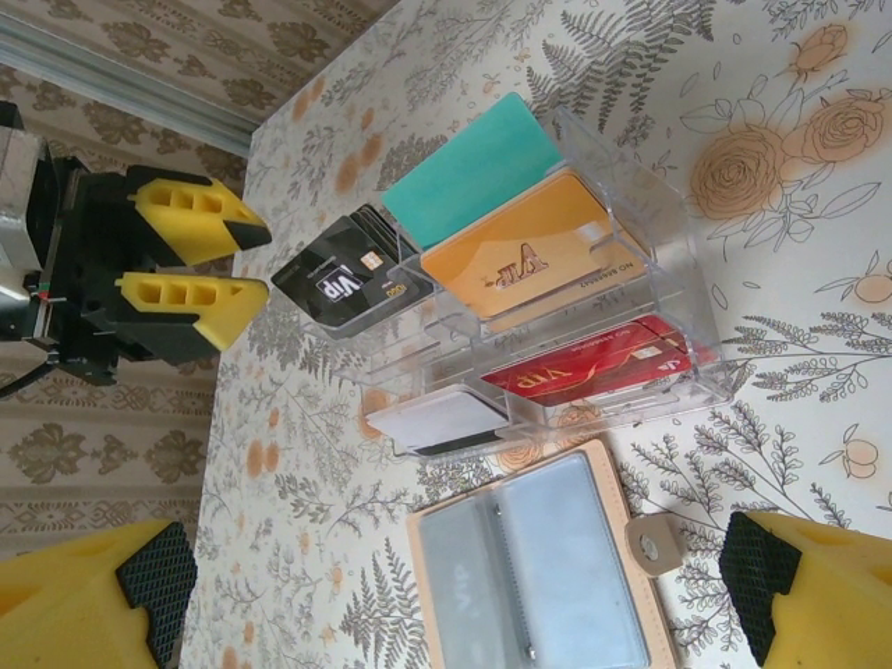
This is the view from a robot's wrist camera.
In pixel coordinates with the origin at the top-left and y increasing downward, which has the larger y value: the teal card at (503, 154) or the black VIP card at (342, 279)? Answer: The black VIP card
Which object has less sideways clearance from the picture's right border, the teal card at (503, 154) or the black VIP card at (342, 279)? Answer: The teal card
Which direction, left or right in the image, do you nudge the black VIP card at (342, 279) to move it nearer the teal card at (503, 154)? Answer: Right
